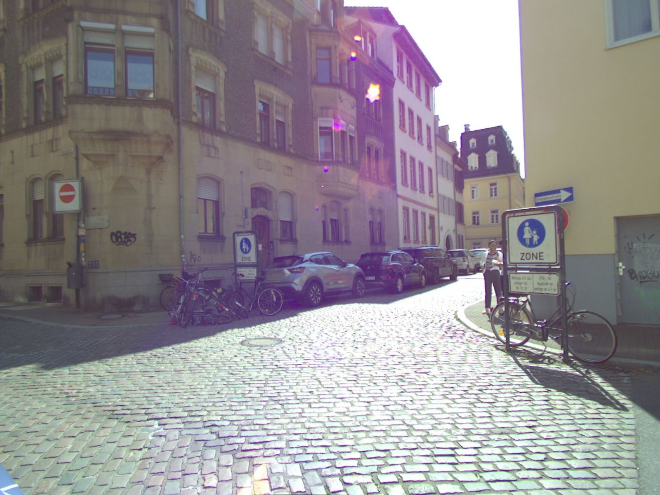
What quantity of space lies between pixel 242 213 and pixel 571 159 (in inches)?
383

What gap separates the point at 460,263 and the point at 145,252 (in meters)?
18.8

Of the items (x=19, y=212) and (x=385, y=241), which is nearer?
(x=19, y=212)

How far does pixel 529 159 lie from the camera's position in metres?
8.89

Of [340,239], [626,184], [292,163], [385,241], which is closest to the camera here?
[626,184]

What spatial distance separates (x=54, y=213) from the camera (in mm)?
10905

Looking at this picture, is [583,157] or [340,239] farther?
[340,239]

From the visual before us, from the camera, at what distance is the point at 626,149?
798cm

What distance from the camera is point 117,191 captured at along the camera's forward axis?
10645mm

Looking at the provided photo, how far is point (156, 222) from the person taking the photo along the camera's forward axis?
37.1 ft

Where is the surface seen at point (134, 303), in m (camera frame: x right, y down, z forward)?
(-5.23, 1.45, 10.67)

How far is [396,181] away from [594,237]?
713 inches

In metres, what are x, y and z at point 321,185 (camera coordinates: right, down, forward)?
(-0.38, -2.69, 18.19)

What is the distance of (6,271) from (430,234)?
26352mm

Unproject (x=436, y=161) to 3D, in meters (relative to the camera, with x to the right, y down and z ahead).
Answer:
(8.62, -6.79, 34.21)

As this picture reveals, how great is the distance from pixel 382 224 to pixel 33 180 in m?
17.0

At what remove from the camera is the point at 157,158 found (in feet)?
35.9

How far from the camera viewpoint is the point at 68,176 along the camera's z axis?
1125 centimetres

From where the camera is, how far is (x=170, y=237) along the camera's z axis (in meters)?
11.7

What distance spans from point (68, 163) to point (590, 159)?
12.9 metres

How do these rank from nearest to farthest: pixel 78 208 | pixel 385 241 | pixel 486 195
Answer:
pixel 78 208
pixel 385 241
pixel 486 195

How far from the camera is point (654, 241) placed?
802cm

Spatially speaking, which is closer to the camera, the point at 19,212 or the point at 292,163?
the point at 19,212
